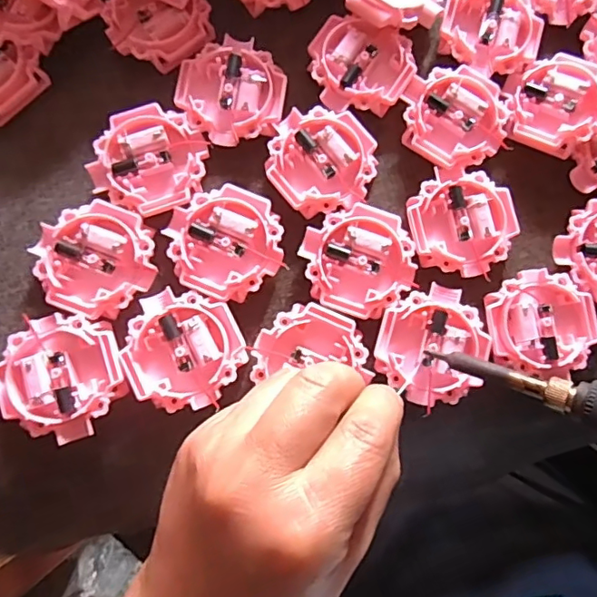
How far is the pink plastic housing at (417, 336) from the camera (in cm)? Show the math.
Opposite edges: (432, 283), (432, 408)
True size ~ 5.9 cm
Size in pixels = 408 - 283 = 125 px
Focal length ~ 530 px
Depth = focal length * true size / size in pixels = 530 * 5.9 / 125 = 25.0 cm
